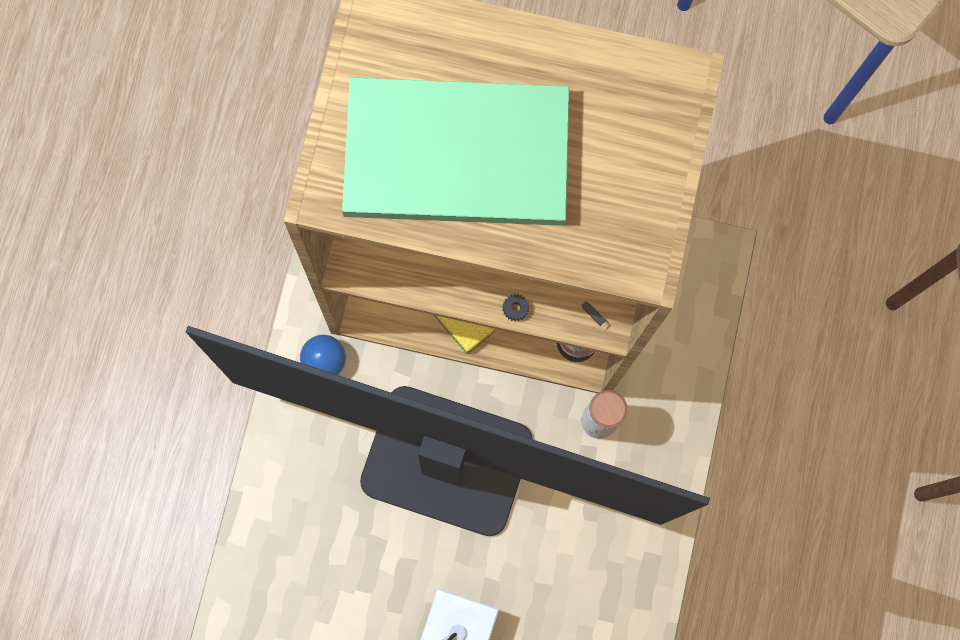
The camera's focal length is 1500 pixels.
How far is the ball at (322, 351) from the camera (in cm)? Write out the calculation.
Physical size ≈ 6.3 cm
Edge pixels: (303, 345), (345, 359)
Size in pixels = √((345 - 303)² + (359 - 345)²) = 44 px
Depth = focal length × physical size / size in pixels = 1500 × 6.3 / 44 = 214.8 cm
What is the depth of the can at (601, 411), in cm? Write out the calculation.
Physical size ≈ 5.0 cm
Edge pixels: (591, 401), (617, 427)
Size in pixels = √((617 - 591)² + (427 - 401)²) = 37 px
Depth = focal length × physical size / size in pixels = 1500 × 5.0 / 37 = 202.7 cm
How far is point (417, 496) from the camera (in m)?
2.154
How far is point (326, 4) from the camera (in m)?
3.085
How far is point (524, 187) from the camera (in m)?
1.568
